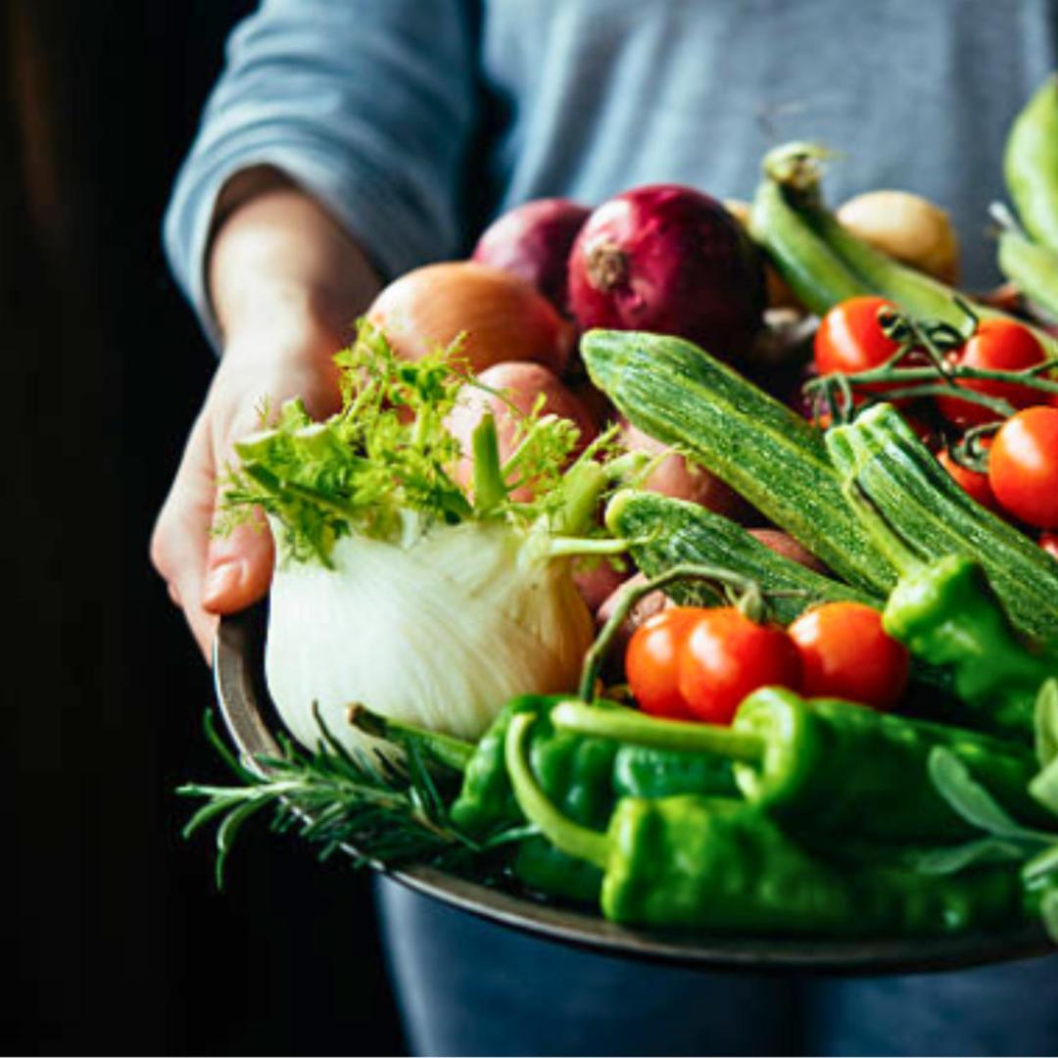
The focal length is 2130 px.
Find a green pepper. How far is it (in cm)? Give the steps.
Pixel: (745, 870)
Opposite edges: (521, 810), (1008, 916)
Apparent size = √((1008 - 521)² + (916 - 810)²) = 498 px
Real size ≈ 14.5 cm
Depth = focal length × real size / apparent size = 2130 × 14.5 / 498 = 62.0 cm
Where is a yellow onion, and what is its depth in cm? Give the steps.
Pixel: (471, 314)
Opposite edges: (375, 300), (572, 333)
Apparent size = √((572 - 375)² + (333 - 300)²) = 200 px
Real size ≈ 8.2 cm
Depth = focal length × real size / apparent size = 2130 × 8.2 / 200 = 87.3 cm
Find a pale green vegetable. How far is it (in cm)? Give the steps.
Pixel: (419, 553)
Opposite edges: (361, 328), (473, 738)
Apparent size = √((473 - 361)² + (738 - 328)²) = 425 px
Real size ≈ 13.8 cm
Depth = focal length × real size / apparent size = 2130 × 13.8 / 425 = 69.2 cm
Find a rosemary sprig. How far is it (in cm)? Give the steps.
Pixel: (339, 804)
Opposite edges: (180, 789), (523, 836)
Apparent size = √((523 - 180)² + (836 - 789)²) = 346 px
Real size ≈ 10.8 cm
Depth = focal length × real size / apparent size = 2130 × 10.8 / 346 = 66.5 cm
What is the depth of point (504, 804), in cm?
65.0
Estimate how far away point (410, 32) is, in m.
1.155
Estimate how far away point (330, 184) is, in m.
1.062
